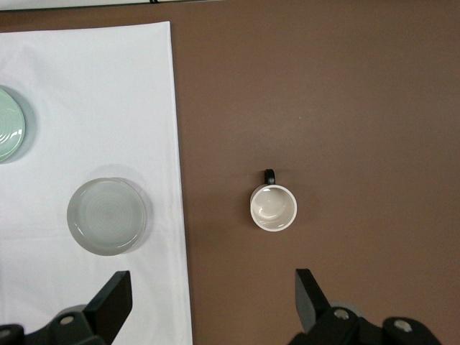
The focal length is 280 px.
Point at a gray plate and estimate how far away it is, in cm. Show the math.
Position in the image: (107, 217)
Edges: (67, 217), (146, 217)
Size in the image = 146 − 67 = 79 px
Actual size ≈ 18.4 cm
Distance from the camera = focal length × actual size / size in the image = 280 × 18.4 / 79 = 65.2 cm
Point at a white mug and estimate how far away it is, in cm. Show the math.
Position in the image: (273, 208)
Edges: (253, 218), (287, 190)
Size in the image = √((287 − 253)² + (218 − 190)²) = 44 px
Actual size ≈ 10.1 cm
Distance from the camera = focal length × actual size / size in the image = 280 × 10.1 / 44 = 64.3 cm
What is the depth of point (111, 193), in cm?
64.5
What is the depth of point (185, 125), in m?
0.65
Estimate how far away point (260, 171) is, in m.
0.65
